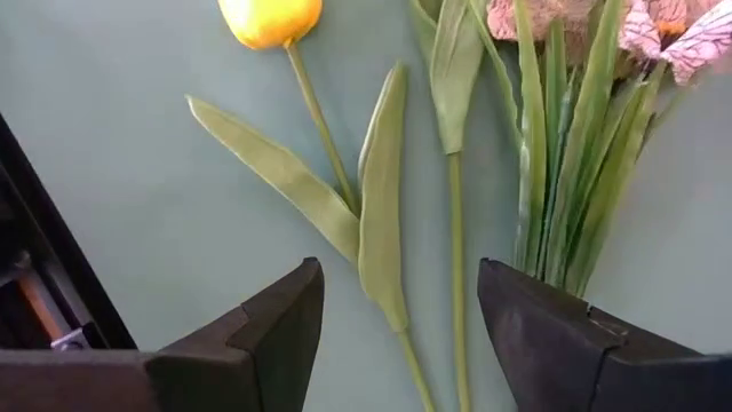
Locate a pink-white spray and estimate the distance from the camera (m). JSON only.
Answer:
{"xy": [675, 34], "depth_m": 0.117}

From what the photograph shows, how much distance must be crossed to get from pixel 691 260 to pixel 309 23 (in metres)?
0.17

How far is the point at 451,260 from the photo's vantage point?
14.5cm

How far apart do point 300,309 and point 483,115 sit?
99 mm

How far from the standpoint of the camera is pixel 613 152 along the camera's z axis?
12.5 cm

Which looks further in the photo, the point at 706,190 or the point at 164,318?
the point at 164,318

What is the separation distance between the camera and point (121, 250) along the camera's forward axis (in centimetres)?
16.3

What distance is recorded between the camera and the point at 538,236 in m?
0.13

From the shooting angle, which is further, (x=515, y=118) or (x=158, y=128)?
(x=158, y=128)

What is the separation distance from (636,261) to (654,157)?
0.129 ft

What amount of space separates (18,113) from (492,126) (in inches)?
7.83

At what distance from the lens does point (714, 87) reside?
12.6 cm

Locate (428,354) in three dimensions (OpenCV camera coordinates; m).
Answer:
(0.025, 0.060, 0.153)

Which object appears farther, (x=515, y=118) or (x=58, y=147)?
(x=58, y=147)

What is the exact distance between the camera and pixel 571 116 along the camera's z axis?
12.4cm

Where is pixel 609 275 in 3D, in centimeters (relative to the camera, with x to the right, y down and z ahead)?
(9.2, 2.5, 14.2)

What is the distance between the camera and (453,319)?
149 mm

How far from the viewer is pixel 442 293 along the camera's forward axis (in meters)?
0.15
